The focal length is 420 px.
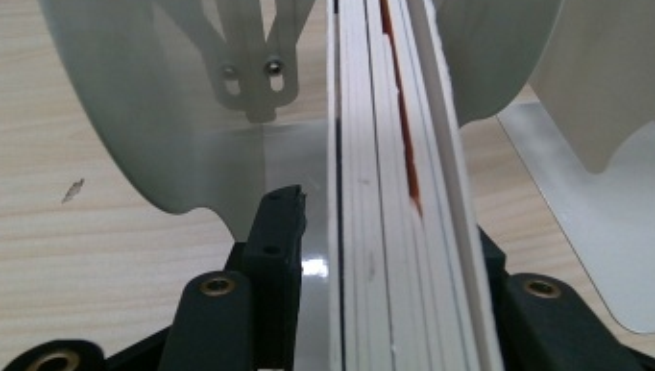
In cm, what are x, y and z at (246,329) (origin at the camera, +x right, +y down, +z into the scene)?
(-1.2, 2.2, 6.1)

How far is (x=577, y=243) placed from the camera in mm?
195

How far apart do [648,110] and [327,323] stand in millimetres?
149

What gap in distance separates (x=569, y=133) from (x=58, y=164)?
264 mm

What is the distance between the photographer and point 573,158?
0.225 meters

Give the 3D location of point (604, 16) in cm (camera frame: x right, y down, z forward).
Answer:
(11.4, -7.0, 17.6)

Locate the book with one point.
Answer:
[392, 210]

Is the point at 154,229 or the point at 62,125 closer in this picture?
the point at 154,229

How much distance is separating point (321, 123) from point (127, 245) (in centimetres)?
11.9

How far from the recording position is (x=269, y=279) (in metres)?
0.077

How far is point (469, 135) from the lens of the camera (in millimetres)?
235

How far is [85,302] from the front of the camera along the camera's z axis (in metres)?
0.176

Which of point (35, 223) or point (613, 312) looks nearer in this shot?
point (613, 312)

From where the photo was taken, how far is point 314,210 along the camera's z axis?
0.203 meters

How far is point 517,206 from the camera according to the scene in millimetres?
207

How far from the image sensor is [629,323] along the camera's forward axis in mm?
172

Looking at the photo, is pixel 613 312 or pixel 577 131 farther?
pixel 577 131

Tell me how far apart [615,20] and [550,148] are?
7.4 cm
